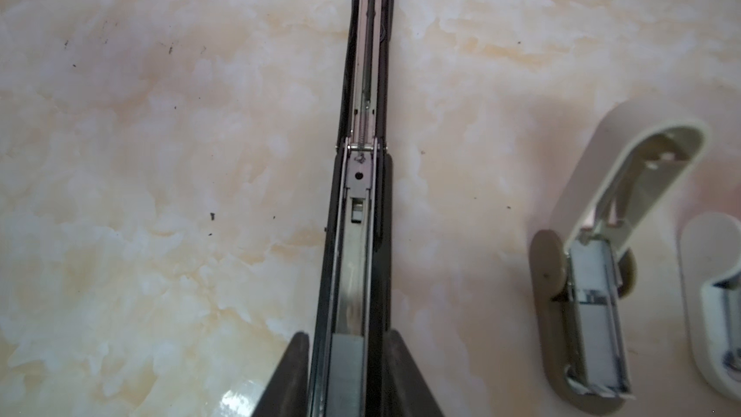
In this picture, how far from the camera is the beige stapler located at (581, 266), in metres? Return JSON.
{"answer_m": 0.118}
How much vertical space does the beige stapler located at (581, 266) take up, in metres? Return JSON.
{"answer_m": 0.071}
